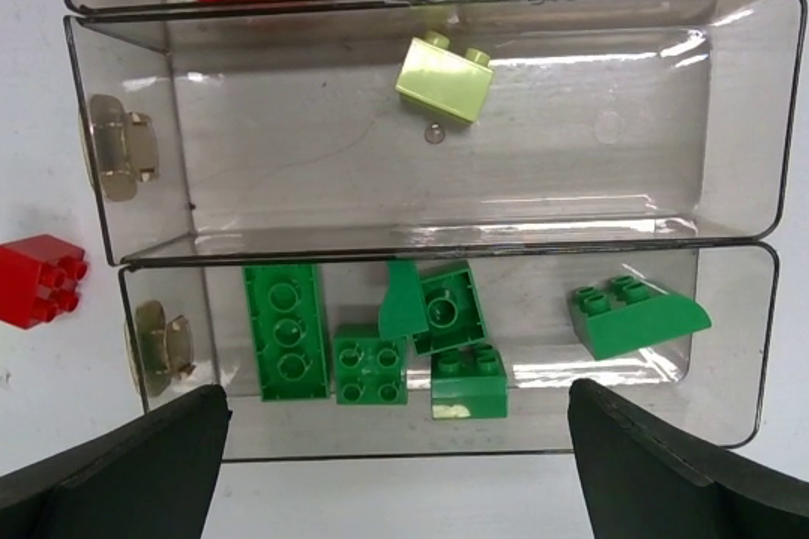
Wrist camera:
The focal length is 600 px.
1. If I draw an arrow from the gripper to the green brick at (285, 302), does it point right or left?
left
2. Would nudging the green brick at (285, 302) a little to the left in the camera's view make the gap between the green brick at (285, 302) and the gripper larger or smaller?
larger
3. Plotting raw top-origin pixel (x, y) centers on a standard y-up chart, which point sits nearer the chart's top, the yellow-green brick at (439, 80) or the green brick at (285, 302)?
the green brick
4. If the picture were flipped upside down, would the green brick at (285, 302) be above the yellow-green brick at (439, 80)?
yes
